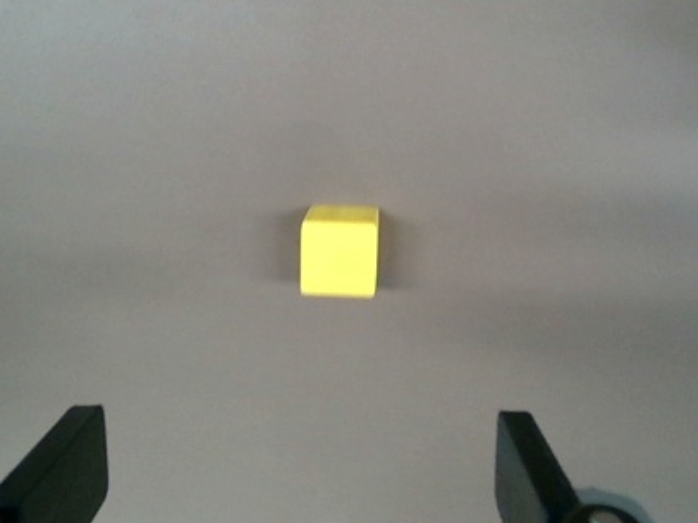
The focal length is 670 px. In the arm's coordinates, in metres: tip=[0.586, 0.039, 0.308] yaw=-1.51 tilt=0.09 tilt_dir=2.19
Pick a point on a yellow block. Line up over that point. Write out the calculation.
Yellow block: pixel (337, 233)
Going straight down, the gripper lands at: (365, 196)
Gap right in the picture ≈ -0.016 m
Gap up in the picture ≈ -0.014 m
Picture right, in the arm's axes = (cos(yaw), sin(yaw)) = (cos(-1.51), sin(-1.51)) = (0.061, -0.998)
Picture up, in the arm's axes = (-sin(yaw), cos(yaw)) = (0.998, 0.061)
Move = gap right * picture right + gap up * picture up = -0.016 * (0.061, -0.998) + (-0.014) * (0.998, 0.061) = (-0.015, 0.015) m
New position = tip + move = (0.586, 0.039) + (-0.015, 0.015) = (0.571, 0.054) m
Length of the move = sqrt((-0.015)^2 + 0.015^2) = 0.021 m
Lined up before the move (within 0.02 m)? 0.021 >= 0.02, so no
